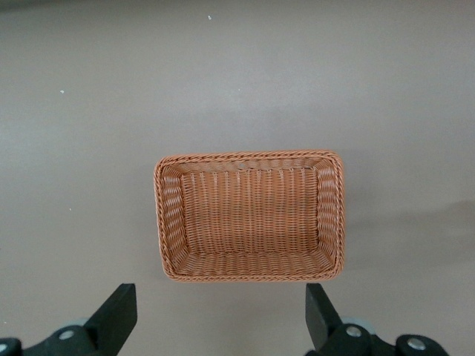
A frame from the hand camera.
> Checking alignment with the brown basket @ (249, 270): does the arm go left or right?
right
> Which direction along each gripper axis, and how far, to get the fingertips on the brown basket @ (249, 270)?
right 2.9 cm, down 14.3 cm, forward 37.7 cm
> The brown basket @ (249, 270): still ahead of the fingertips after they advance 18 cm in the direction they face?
yes
